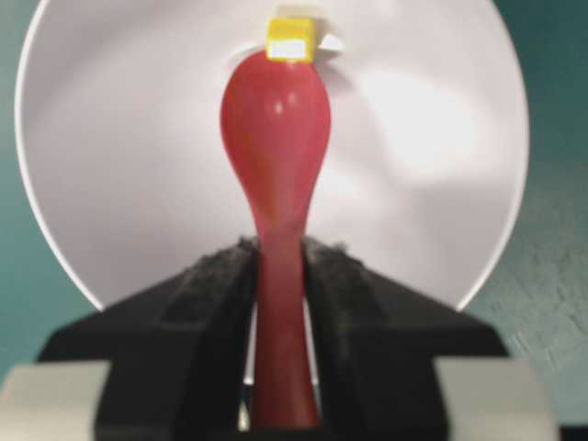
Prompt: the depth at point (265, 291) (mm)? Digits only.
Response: 157

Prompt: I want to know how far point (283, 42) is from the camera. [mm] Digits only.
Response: 194

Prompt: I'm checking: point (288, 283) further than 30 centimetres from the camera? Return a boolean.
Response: False

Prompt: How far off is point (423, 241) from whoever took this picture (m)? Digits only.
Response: 0.220

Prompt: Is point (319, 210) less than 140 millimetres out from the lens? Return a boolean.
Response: False

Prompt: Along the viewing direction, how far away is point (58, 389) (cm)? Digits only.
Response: 7.2

